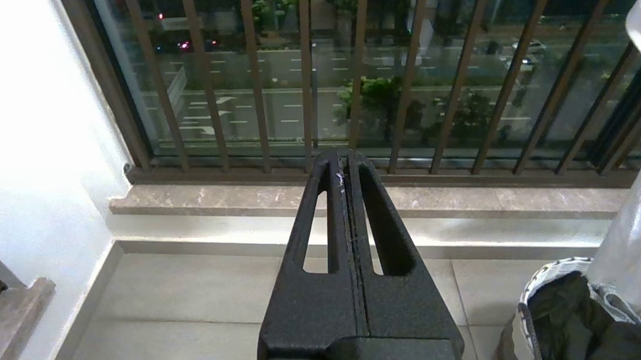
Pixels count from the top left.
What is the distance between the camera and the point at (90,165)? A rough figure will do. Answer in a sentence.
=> The depth of the point at (90,165) is 102 cm.
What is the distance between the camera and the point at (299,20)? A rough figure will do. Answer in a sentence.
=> The depth of the point at (299,20) is 83 cm.
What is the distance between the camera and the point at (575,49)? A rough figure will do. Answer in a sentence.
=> The depth of the point at (575,49) is 87 cm.
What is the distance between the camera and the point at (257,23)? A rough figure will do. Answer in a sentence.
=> The depth of the point at (257,23) is 84 cm.
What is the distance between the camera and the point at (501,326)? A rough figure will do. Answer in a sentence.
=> The depth of the point at (501,326) is 112 cm.
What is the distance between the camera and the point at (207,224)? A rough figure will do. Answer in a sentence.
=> The depth of the point at (207,224) is 119 cm.
